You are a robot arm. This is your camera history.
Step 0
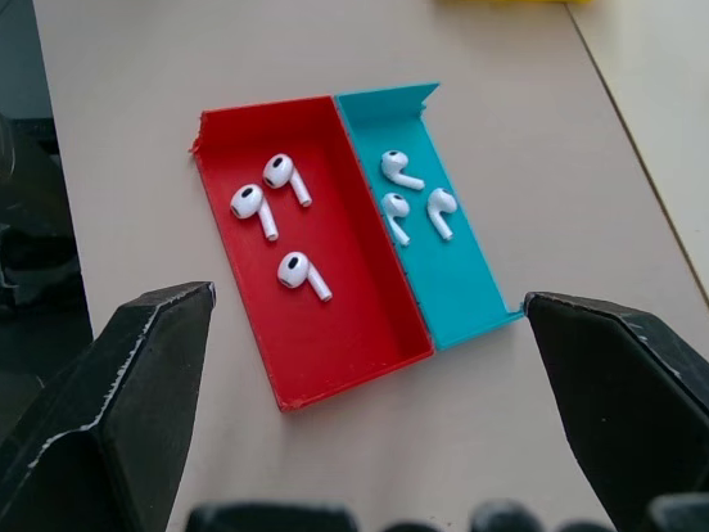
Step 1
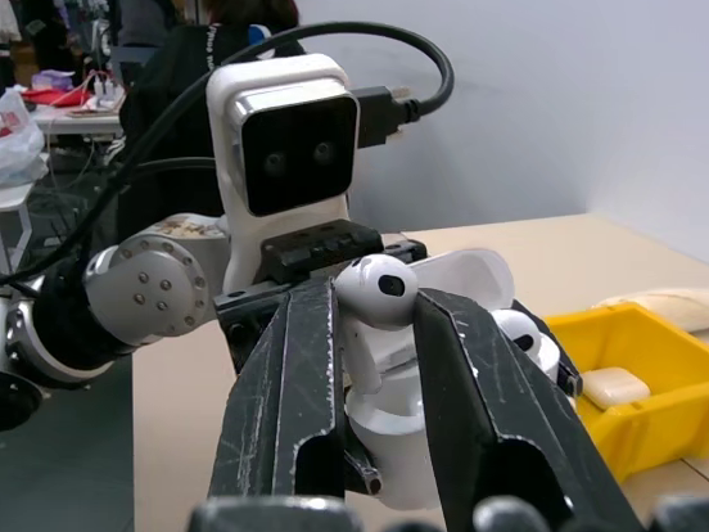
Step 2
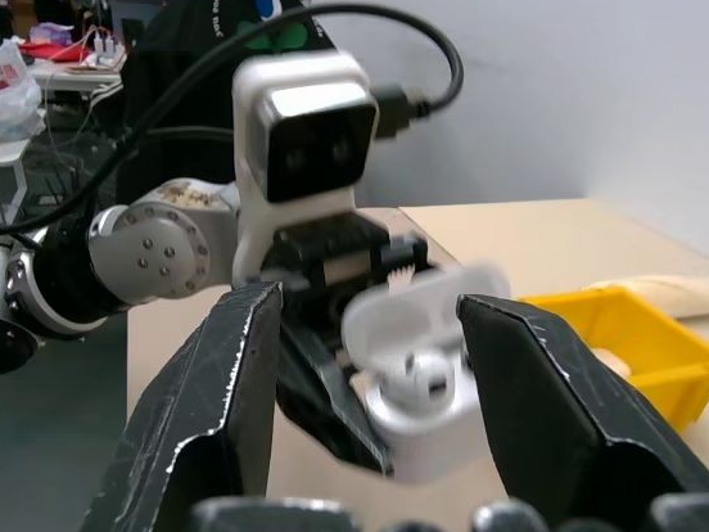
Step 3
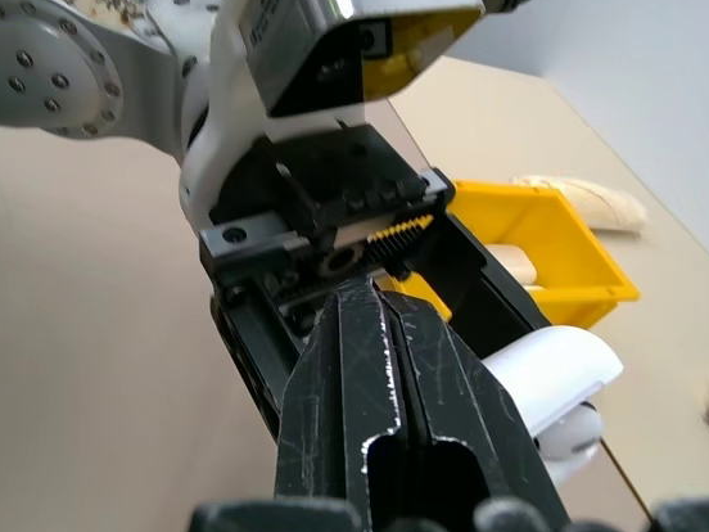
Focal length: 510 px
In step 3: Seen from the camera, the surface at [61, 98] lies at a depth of 179 millimeters.
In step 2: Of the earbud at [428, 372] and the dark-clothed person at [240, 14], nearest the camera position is the earbud.
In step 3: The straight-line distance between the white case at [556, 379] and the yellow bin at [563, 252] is 350 millimeters.
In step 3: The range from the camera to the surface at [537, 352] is 105 millimeters.
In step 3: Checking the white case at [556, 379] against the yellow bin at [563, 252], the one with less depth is the white case.
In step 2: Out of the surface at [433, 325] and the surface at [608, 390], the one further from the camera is the surface at [433, 325].
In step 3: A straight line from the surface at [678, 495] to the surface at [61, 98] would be 435 millimeters long.
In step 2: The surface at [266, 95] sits 165 millimeters from the camera.
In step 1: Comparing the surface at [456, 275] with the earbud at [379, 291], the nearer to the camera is the earbud at [379, 291].
